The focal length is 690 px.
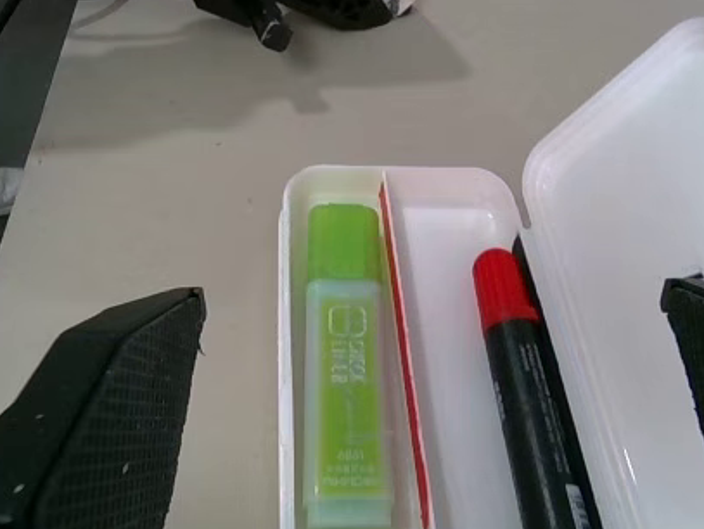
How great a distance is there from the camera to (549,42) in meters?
0.347

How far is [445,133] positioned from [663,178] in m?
0.107

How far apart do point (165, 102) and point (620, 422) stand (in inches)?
8.65

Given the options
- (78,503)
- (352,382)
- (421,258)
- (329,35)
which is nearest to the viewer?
(78,503)

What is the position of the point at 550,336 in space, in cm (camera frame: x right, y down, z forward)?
(6.4, 2.3, 21.6)

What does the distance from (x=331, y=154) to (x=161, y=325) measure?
20.6 centimetres

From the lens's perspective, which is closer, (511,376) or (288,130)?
(511,376)

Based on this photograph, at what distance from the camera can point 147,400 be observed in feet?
0.265

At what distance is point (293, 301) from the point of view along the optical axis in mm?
236

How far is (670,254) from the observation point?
20.2cm

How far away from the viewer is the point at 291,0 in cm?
31.1

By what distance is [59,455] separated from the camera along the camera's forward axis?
62mm

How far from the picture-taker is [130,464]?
0.244 feet

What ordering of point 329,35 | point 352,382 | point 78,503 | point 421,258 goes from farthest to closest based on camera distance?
1. point 329,35
2. point 421,258
3. point 352,382
4. point 78,503

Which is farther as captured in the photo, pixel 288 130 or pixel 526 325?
pixel 288 130

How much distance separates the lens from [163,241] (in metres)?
0.253

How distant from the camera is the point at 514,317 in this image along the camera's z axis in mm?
221

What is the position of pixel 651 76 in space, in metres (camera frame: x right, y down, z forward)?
(0.102, -0.064, 0.228)

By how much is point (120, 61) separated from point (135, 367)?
0.872 ft

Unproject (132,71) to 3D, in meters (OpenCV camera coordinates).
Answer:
(-0.097, -0.086, 0.307)
